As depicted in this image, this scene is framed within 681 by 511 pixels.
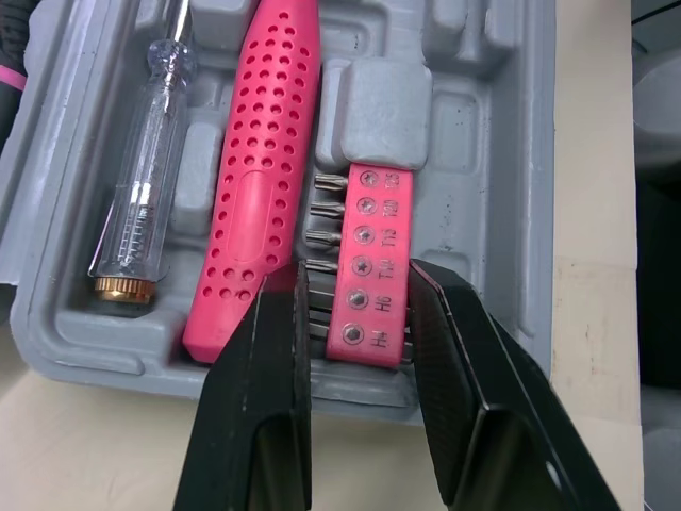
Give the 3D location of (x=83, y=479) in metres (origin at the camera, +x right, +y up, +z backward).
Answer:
(-0.070, -0.061, -0.112)

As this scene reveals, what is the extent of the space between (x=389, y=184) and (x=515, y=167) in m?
0.034

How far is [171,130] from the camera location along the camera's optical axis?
0.361ft

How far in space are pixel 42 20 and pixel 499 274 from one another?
0.444ft

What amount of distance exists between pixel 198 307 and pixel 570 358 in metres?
0.106

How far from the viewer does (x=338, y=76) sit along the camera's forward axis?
115mm

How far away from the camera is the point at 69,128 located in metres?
0.097

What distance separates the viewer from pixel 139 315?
0.104 m

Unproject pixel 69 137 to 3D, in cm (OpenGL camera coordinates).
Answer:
(-6.4, 2.7, -9.7)

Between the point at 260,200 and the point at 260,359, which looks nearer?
the point at 260,359

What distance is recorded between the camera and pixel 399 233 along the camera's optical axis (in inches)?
3.95

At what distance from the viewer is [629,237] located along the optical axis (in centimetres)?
12.9

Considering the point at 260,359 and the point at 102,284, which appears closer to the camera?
the point at 260,359

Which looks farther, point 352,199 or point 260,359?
point 352,199

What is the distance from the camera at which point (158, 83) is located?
11.1 centimetres

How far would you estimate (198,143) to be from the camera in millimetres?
112

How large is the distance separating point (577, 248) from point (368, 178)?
7.2 cm

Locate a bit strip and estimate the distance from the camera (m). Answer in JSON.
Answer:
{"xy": [375, 240], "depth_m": 0.100}
